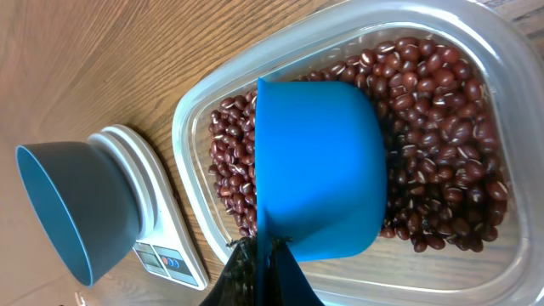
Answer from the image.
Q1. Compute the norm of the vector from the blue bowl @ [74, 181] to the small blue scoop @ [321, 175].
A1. 253 millimeters

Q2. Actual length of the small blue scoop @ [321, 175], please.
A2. 71 millimeters

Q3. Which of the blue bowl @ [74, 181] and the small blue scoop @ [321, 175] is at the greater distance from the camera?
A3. the blue bowl

